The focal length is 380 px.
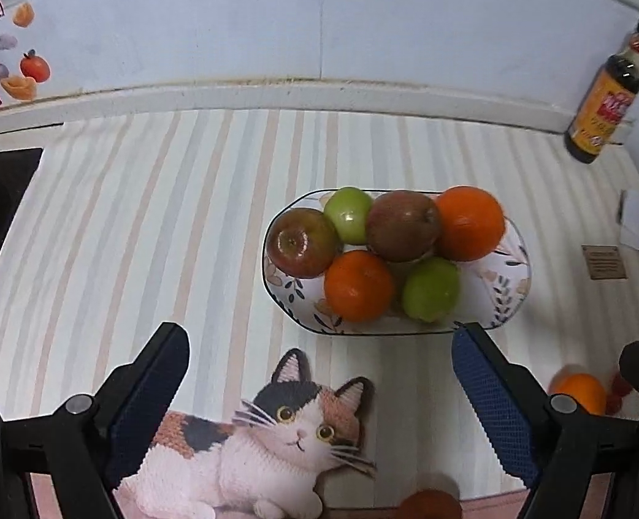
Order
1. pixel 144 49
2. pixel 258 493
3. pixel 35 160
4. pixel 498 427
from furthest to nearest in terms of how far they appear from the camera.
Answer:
pixel 35 160
pixel 144 49
pixel 258 493
pixel 498 427

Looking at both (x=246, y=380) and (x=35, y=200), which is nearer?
(x=246, y=380)

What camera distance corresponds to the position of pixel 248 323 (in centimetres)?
35.6

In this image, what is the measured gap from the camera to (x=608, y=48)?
0.340 m

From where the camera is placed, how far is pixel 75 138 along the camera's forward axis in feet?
1.536

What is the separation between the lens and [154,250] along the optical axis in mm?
389

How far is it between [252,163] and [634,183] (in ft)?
1.969

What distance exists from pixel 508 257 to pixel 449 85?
248 mm

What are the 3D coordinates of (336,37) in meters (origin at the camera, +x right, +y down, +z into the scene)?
(0.021, -0.265, 0.396)

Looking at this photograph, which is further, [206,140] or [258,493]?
[206,140]

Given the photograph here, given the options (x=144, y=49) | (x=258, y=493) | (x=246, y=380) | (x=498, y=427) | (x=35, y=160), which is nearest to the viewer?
(x=498, y=427)

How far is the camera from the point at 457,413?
316 millimetres

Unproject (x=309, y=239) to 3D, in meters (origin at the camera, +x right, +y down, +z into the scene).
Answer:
(-0.008, -0.017, 0.318)

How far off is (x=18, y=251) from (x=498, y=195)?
2.058 feet

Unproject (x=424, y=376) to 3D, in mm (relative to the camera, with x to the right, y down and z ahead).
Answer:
(98, 111, 333)

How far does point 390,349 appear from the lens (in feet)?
1.135

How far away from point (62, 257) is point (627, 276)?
71.8cm

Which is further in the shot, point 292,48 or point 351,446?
point 292,48

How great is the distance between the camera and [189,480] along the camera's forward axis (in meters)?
0.285

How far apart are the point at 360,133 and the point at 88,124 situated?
420mm

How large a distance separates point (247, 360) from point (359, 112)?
1.155ft

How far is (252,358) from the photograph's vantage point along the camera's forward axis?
0.341 meters

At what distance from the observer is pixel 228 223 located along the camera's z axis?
0.406 metres
